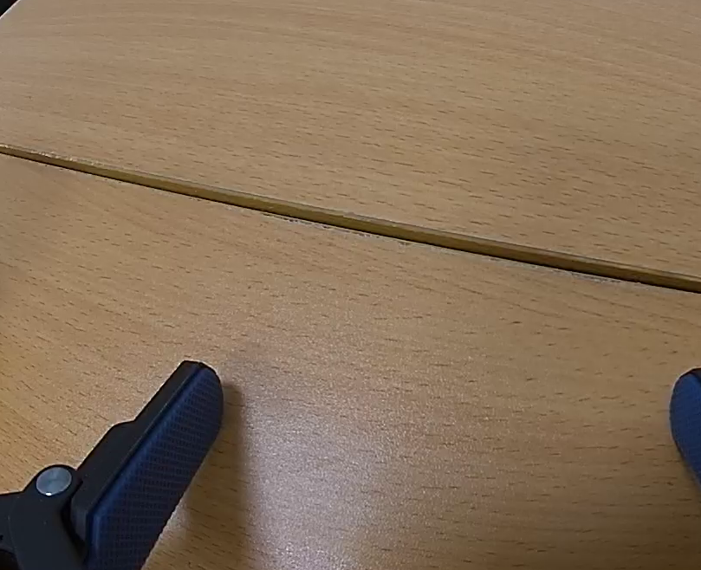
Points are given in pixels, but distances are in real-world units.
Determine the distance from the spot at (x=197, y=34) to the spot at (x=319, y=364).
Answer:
around 15.4 centimeters
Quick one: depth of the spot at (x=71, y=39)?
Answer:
around 21.9 centimeters
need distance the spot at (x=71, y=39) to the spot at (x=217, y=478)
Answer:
around 22.0 centimeters
